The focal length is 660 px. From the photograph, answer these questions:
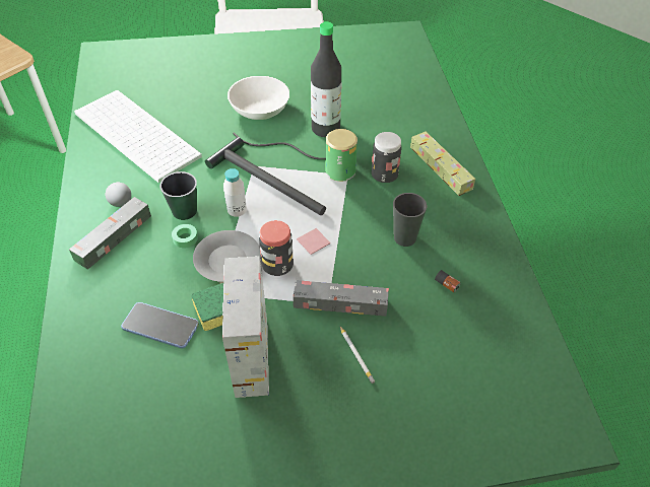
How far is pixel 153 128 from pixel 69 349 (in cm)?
64.7

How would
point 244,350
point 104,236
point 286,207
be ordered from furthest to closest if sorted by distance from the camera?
point 286,207 > point 104,236 > point 244,350

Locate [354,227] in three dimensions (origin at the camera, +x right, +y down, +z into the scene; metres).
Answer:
(0.069, -0.036, 1.520)

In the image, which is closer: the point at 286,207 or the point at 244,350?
the point at 244,350

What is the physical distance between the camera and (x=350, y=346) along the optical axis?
1.308 meters

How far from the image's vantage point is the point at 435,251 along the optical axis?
1.476m

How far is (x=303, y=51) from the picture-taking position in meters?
1.974

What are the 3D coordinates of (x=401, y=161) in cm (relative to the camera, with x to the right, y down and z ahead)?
(19.4, -20.7, 166.5)

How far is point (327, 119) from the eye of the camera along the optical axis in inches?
66.08

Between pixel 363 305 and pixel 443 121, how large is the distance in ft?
2.202

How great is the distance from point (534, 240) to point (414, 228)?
1.303 metres

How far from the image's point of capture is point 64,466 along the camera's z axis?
1.163 m

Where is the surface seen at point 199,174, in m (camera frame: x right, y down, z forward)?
(-0.304, -0.169, 1.632)

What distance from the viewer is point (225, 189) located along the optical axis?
4.865ft

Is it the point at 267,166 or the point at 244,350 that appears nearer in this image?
the point at 244,350

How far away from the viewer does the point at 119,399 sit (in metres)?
1.244

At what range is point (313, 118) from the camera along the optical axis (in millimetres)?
1699

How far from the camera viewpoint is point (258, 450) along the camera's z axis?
1.178m

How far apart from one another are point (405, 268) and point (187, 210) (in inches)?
19.92

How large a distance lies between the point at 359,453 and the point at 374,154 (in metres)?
0.705

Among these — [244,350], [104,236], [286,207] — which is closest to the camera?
[244,350]

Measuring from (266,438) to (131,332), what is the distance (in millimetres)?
357
